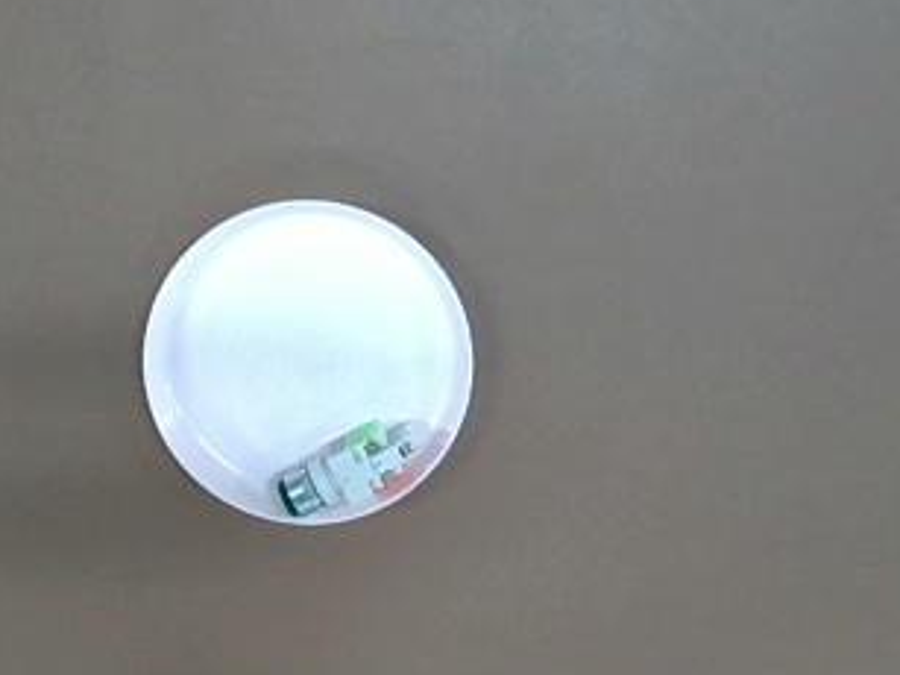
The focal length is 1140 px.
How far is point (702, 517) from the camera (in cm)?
66.6
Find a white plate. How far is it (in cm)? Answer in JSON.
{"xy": [300, 327], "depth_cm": 64.7}
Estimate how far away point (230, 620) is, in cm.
67.8
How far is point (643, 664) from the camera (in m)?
0.681
